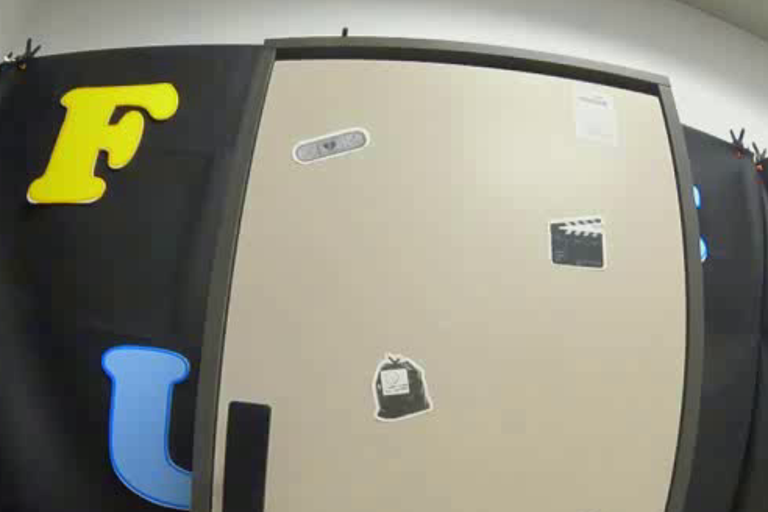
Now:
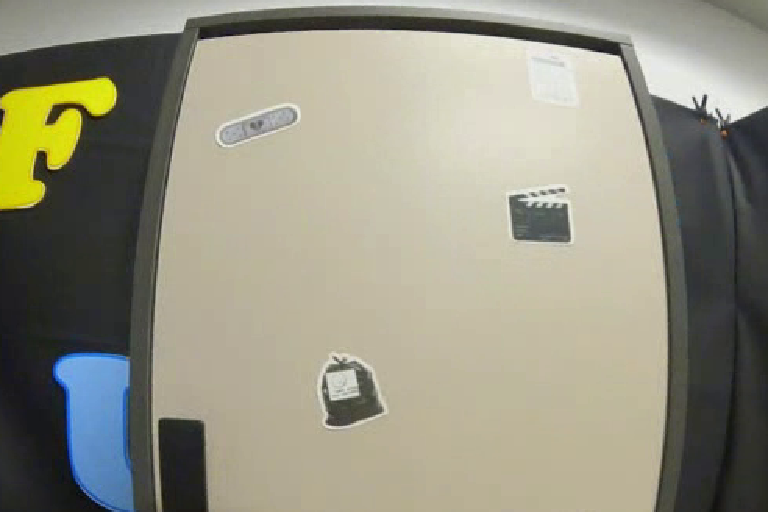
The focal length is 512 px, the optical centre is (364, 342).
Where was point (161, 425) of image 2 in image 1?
[230, 407]
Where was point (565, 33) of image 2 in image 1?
[610, 73]
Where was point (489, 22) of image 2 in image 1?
[541, 61]
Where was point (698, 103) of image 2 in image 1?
[736, 137]
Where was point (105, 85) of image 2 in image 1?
[167, 90]
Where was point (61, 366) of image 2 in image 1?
[110, 356]
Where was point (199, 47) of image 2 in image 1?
[276, 67]
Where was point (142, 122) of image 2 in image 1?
[204, 130]
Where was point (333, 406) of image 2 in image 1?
[385, 400]
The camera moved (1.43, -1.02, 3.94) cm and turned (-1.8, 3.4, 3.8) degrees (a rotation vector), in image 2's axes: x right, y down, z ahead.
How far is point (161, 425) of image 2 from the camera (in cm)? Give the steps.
Same point in image 1: (230, 407)
Lens distortion: too large to triangulate
Depth: about 29.3 cm
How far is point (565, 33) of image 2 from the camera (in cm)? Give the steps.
Same point in image 1: (610, 73)
Lens distortion: too large to triangulate
Depth: about 30.9 cm
